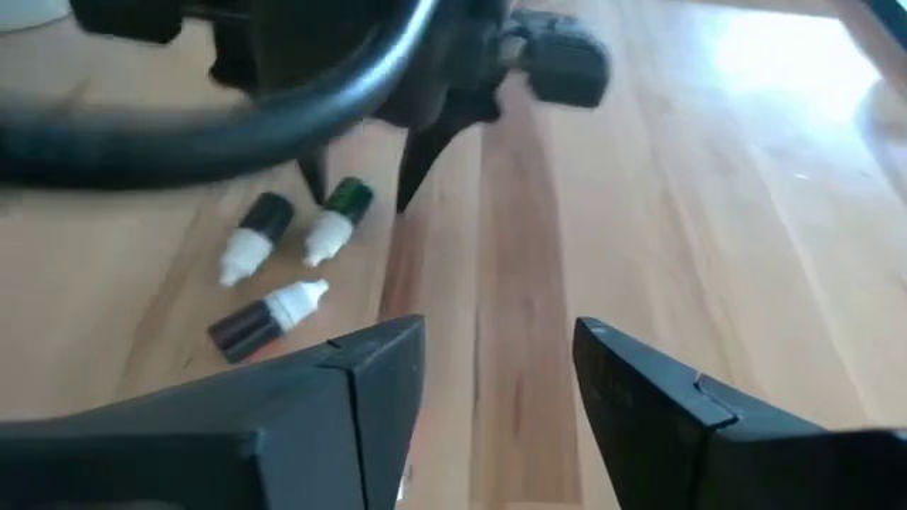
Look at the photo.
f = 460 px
> Would the right arm have the shorter reach to the white cap at (291, 302), if arms stood at the photo's left and right edges?
no
> Splitting the image down the middle and listing items per half, on which half's list, right or left, does the white cap at (291, 302) appear?
left
> Scanning the photo bottom row first and moving up, which gets encountered later, the small bottle at (347, 204) or the white cap at (291, 302)?
the small bottle
